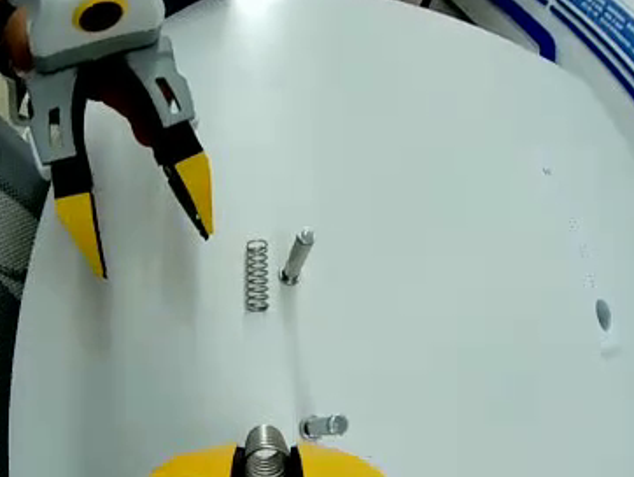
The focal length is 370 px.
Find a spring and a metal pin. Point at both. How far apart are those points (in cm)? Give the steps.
Spring: pixel (254, 249), depth ≈ 27.0 cm
Metal pin: pixel (289, 276), depth ≈ 26.2 cm
Gap in the image plane ≈ 3.2 cm
Depth gap = 27.0 − 26.2 = 0.8 cm
Total distance = √(gap in the image plane² + depth gap²) = √(3.2² + 0.8²) = 3.3 cm
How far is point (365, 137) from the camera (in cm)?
35.2
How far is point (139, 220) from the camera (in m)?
0.277
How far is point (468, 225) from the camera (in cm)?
32.1
